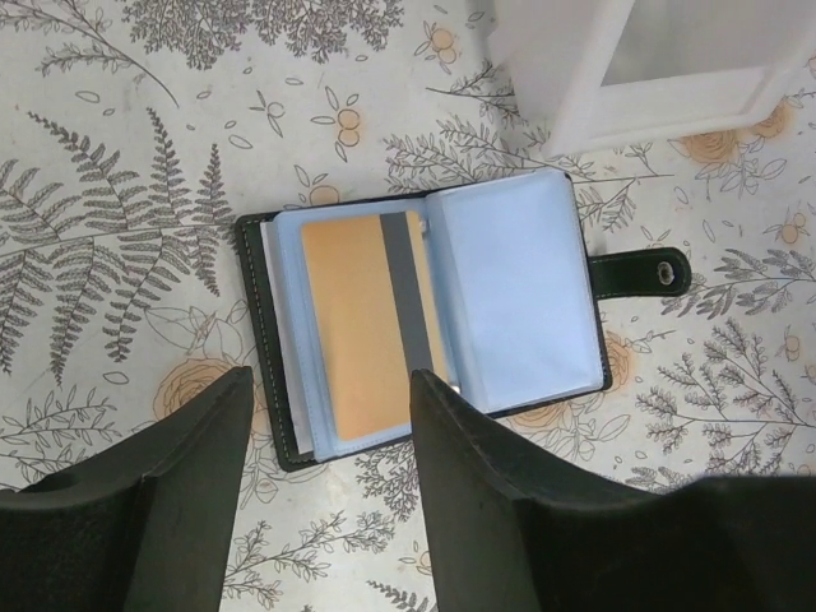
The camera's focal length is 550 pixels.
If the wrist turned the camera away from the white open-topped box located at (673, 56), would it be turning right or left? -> left
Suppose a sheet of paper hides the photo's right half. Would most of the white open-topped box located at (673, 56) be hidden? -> yes
